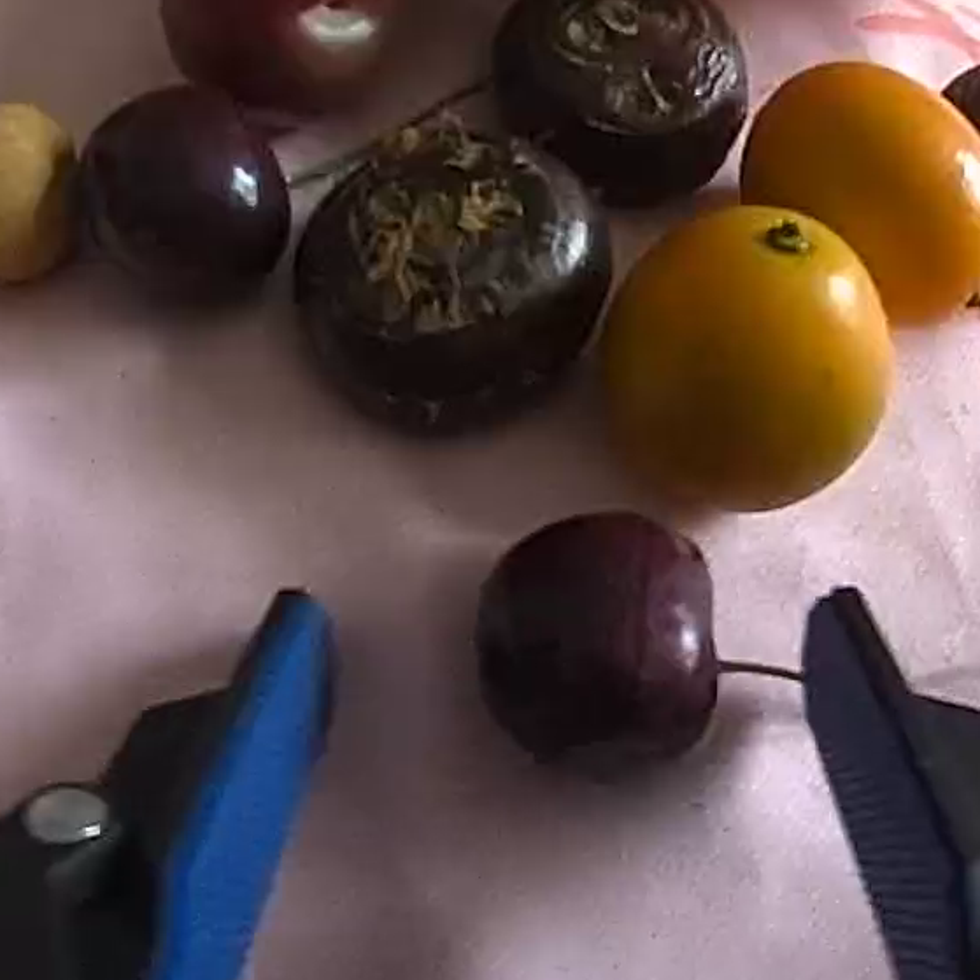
(1) How wide is the dark cherry, so I know how far to open the claw?
A. 1.1 inches
B. 1.7 inches
Solution: A
